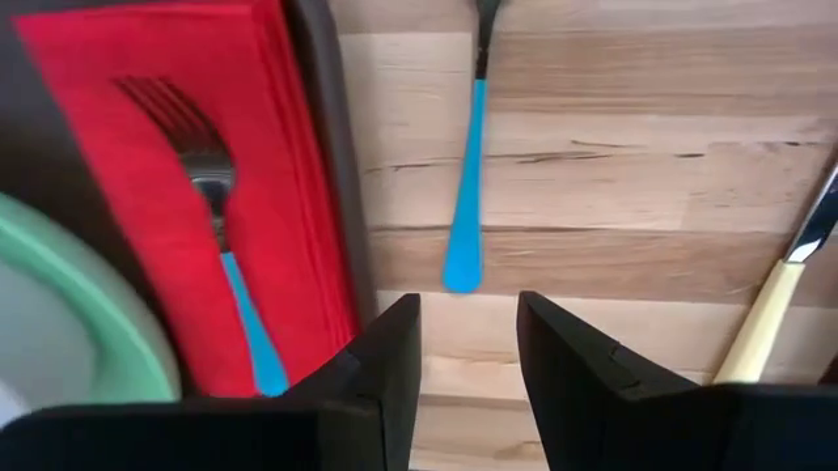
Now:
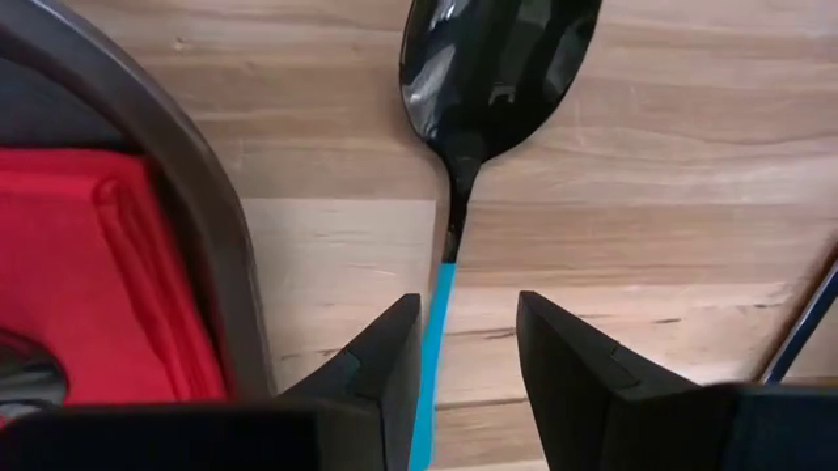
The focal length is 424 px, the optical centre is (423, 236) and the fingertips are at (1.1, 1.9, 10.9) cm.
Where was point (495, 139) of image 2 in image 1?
out of view
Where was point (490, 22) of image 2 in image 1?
out of view
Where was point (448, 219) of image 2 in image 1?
[477, 53]
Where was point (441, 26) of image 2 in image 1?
out of view
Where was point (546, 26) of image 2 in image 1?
out of view
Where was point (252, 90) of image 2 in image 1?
out of view
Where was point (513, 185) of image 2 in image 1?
[533, 16]
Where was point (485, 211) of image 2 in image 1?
[510, 41]
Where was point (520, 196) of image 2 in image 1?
[538, 26]
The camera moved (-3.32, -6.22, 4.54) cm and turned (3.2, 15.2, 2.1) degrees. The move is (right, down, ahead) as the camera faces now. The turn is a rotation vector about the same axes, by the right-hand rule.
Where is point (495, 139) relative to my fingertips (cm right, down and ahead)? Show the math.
Same point in image 1: out of view, so can't triangulate
Depth ~ 11.4 cm
Right of the camera = (x - centre x) * depth / focal length = (495 - 423) * 11.4 / 424 = 1.9 cm
Down from the camera = (y - centre y) * depth / focal length = (139 - 236) * 11.4 / 424 = -2.6 cm
Offset = (right, down, depth) - fingertips = (1.9, -2.6, 11.4) - (1.1, 1.9, 10.9) = (0.8, -4.5, 0.5) cm
Between the fingers? no
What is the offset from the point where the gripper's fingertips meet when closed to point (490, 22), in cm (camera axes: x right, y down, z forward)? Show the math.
Same point in image 1: out of view, so can't triangulate
Depth ~ 9.4 cm
Right of the camera = (x - centre x) * depth / focal length = (490 - 423) * 9.4 / 424 = 1.5 cm
Down from the camera = (y - centre y) * depth / focal length = (22 - 236) * 9.4 / 424 = -4.7 cm
Offset = (right, down, depth) - fingertips = (1.5, -4.7, 9.4) - (1.1, 1.9, 10.9) = (0.4, -6.6, -1.5) cm
Between the fingers? no
